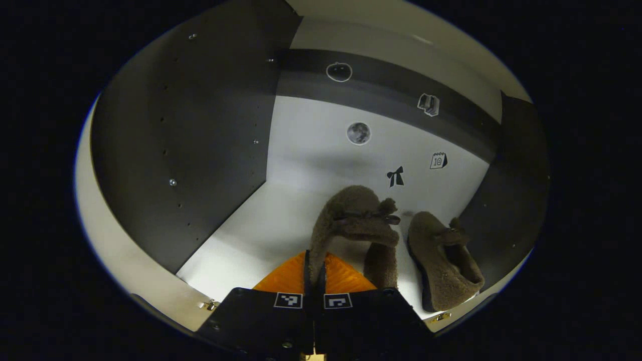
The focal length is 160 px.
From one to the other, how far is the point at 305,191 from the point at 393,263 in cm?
21.1

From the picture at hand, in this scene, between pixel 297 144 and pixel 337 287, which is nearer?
pixel 337 287

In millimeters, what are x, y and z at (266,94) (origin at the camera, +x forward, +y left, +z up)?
(194, 78, 149)

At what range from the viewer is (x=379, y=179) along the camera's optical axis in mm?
263

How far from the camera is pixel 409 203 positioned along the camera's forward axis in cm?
27.5

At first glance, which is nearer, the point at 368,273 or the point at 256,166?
the point at 368,273

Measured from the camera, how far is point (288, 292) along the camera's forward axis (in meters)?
0.074

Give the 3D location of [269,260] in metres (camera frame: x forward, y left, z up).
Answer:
(0.165, 0.060, -0.105)

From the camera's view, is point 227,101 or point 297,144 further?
point 297,144

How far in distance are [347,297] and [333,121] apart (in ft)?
0.793

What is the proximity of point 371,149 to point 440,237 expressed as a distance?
183mm

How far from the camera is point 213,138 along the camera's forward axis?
5.25 inches

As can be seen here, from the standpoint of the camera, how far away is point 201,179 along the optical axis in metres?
0.133

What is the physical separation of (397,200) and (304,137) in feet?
0.697

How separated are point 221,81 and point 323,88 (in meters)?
0.151

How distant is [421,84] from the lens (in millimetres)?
170

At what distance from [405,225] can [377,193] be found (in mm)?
96

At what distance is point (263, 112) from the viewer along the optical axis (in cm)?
21.0

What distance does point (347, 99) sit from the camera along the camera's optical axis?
0.208 m

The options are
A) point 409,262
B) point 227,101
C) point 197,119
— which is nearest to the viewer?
point 197,119

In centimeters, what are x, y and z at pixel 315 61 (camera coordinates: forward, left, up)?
(18.0, 0.7, 21.4)

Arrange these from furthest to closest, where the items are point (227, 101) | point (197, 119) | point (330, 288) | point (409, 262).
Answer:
1. point (409, 262)
2. point (227, 101)
3. point (197, 119)
4. point (330, 288)

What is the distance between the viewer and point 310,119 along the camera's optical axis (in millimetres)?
232
